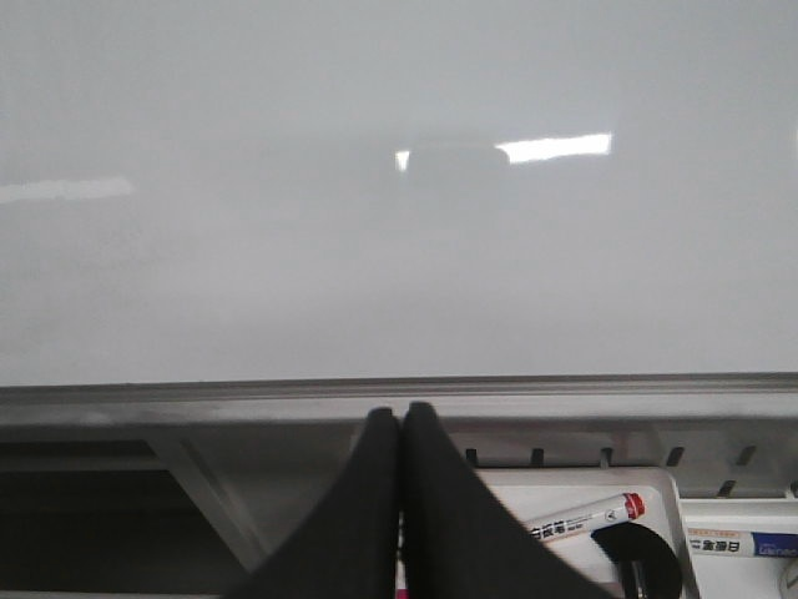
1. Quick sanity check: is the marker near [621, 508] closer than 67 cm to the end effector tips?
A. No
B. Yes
B. Yes
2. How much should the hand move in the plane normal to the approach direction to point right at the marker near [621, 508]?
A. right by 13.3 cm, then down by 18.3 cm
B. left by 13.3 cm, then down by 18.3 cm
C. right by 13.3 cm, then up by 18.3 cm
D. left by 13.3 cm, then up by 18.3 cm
A. right by 13.3 cm, then down by 18.3 cm
